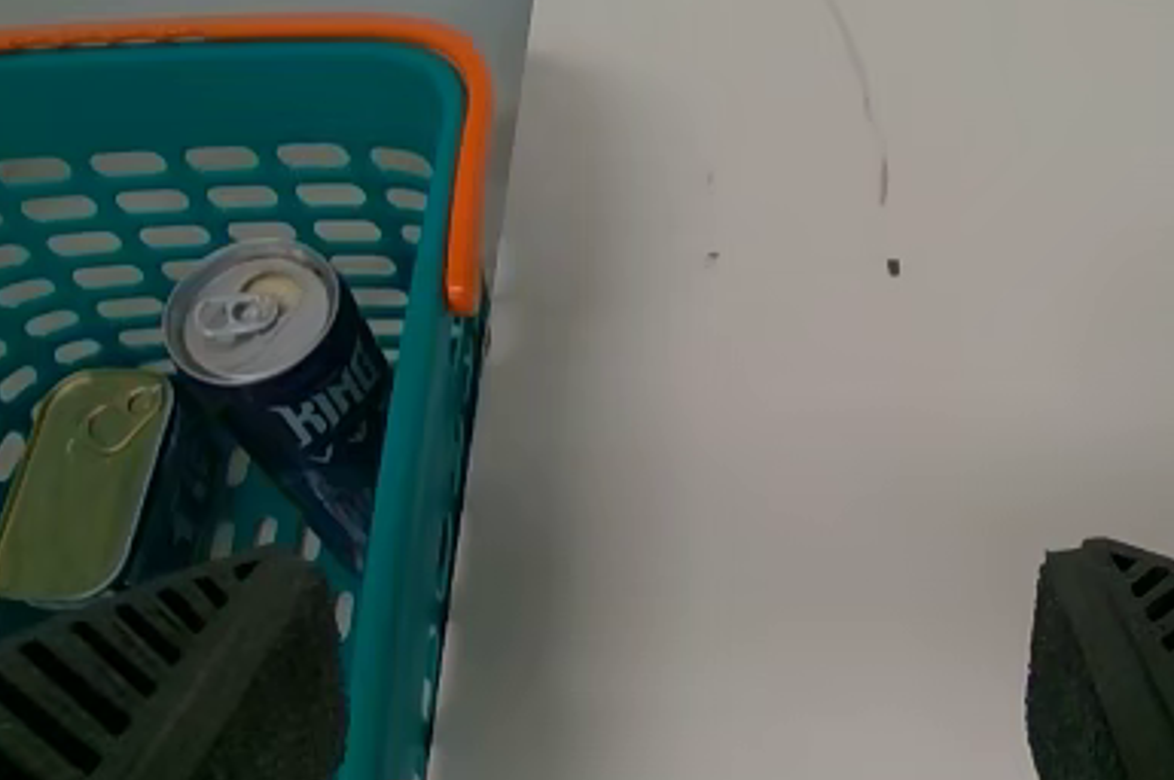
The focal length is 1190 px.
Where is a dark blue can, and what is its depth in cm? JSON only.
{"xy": [266, 333], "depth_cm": 36.3}
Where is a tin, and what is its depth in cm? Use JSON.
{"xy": [111, 495], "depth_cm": 45.9}
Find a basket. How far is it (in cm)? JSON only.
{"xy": [4, 196], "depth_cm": 42.8}
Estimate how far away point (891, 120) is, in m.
0.410
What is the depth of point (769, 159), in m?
0.404
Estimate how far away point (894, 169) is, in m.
0.400
